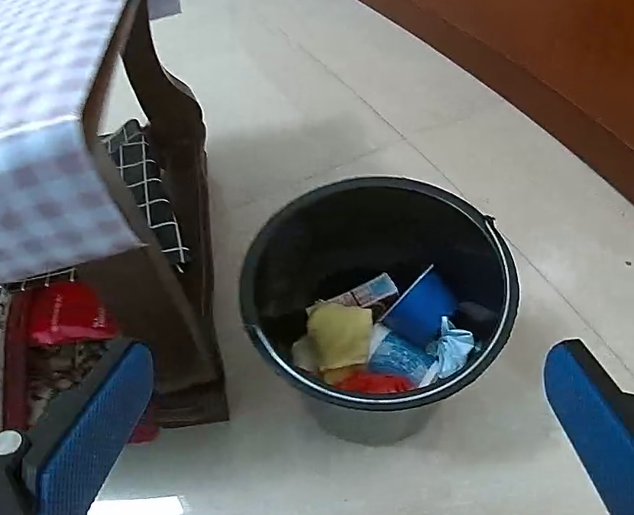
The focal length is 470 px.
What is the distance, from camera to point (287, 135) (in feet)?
2.959

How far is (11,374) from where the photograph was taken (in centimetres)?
49.5

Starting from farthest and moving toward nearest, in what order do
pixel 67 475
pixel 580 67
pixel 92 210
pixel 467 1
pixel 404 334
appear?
pixel 467 1 > pixel 580 67 > pixel 404 334 > pixel 92 210 > pixel 67 475

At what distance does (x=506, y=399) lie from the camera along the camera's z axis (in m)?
0.558

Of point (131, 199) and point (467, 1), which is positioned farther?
point (467, 1)

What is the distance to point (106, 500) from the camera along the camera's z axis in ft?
1.673

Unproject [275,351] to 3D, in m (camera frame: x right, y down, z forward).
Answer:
(-0.033, 0.074, 0.363)

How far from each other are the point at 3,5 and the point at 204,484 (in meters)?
0.606

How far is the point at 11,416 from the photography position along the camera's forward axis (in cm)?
47.1

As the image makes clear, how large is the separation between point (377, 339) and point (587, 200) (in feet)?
1.729

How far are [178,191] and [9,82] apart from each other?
1.484ft

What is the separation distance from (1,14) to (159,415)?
0.465m

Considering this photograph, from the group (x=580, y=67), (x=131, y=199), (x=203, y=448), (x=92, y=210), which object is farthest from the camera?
(x=580, y=67)

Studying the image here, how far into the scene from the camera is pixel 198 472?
1.748ft

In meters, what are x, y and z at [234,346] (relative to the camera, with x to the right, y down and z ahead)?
(-0.114, 0.124, 0.637)

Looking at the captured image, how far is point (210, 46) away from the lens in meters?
1.157

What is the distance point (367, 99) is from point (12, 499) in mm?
987

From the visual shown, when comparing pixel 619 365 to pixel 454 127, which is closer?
pixel 619 365

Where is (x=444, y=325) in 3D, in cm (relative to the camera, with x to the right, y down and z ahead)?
(13.1, 7.1, 47.0)

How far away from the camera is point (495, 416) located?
1.794 ft

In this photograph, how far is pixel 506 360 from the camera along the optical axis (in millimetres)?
590

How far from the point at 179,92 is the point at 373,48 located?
59.6 cm
